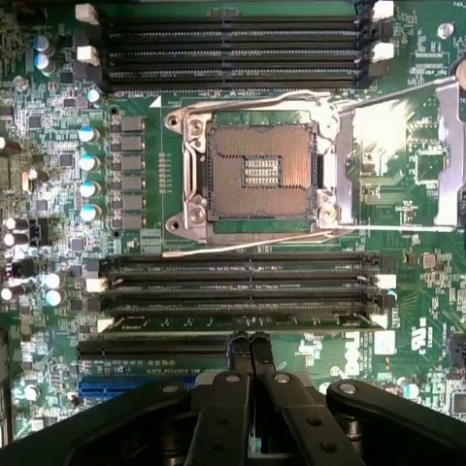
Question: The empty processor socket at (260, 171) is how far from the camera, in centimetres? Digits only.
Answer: 20.6

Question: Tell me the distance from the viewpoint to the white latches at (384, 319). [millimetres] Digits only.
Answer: 193

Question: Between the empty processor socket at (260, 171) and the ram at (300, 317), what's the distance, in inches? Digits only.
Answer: 3.2

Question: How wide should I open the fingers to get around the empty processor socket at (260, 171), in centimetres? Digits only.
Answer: 5.6

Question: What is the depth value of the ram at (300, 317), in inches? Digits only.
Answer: 8.0

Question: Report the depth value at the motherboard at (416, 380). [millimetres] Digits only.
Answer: 213

